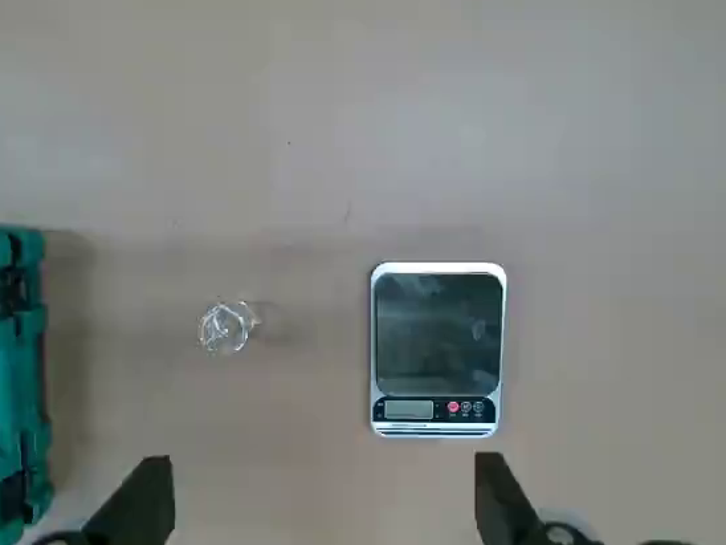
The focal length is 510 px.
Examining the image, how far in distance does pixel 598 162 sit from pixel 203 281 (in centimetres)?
45.5

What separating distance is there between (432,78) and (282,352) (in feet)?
1.128

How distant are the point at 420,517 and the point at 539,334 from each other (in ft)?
0.876

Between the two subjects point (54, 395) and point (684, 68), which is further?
point (54, 395)

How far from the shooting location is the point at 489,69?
1.776 ft

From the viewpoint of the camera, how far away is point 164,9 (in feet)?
1.750

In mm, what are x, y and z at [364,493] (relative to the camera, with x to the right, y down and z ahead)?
(2, 270, 621)

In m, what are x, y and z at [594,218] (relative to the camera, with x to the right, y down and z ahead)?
(0.254, -0.060, 0.565)

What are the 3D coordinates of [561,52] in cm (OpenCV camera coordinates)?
(20.7, -23.0, 53.8)

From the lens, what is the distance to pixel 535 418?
60.3 cm

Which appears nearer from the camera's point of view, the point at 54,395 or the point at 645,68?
the point at 645,68

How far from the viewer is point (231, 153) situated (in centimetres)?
55.7

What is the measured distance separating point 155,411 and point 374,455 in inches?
10.50

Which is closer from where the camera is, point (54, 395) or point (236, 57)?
point (236, 57)

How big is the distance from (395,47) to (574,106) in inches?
7.87

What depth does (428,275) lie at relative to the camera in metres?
0.550

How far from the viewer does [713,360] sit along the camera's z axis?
59.0 centimetres

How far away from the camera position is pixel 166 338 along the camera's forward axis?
0.592 meters

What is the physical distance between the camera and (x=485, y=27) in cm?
53.4

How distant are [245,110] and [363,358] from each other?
0.304 meters

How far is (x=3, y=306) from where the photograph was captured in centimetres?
51.9
